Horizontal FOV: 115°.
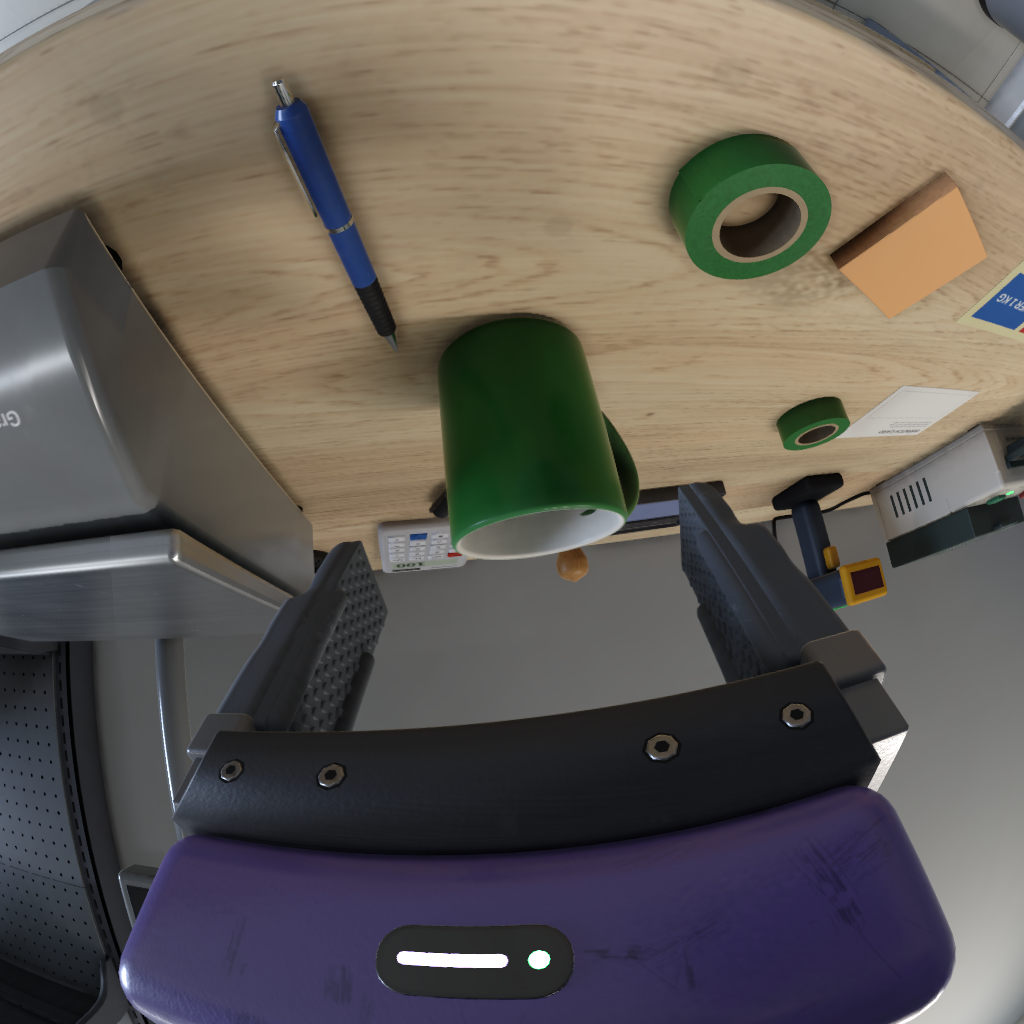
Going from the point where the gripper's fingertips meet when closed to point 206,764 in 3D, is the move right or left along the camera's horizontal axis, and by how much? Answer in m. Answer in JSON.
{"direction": "left", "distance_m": 0.051}

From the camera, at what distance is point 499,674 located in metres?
0.641

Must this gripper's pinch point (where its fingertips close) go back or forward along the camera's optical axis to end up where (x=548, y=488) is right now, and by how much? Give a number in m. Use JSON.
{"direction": "forward", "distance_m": 0.040}

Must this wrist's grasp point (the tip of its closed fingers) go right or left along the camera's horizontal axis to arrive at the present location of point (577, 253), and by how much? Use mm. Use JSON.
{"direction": "right", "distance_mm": 23}

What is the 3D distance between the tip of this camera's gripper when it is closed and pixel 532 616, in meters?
0.532

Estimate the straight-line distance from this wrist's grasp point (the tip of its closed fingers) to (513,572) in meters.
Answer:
0.538

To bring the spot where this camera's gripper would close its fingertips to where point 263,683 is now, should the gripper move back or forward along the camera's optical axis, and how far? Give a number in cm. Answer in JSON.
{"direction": "back", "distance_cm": 5.9}

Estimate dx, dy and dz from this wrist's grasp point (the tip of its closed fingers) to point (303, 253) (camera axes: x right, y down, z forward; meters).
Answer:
(-0.081, -0.109, 0.011)

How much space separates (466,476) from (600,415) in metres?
0.068

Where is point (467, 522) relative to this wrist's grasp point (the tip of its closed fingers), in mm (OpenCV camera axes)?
(-21, -8, 50)

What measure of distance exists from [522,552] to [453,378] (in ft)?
0.311

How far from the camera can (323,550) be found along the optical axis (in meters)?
0.539

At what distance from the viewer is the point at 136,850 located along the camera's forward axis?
487 millimetres

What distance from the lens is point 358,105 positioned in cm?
11.2

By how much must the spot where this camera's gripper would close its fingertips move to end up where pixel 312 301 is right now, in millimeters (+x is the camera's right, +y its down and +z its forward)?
(-87, -100, 37)

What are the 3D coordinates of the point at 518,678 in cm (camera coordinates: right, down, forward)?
(0.8, 21.6, 64.2)

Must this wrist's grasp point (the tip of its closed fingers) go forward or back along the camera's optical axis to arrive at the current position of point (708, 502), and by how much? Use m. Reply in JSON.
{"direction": "back", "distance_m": 0.025}

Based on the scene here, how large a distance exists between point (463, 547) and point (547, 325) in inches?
4.28

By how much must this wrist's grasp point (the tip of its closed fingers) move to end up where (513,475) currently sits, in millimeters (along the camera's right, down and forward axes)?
(-3, -27, 43)

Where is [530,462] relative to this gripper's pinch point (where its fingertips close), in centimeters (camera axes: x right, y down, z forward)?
(0.4, -3.2, 4.3)
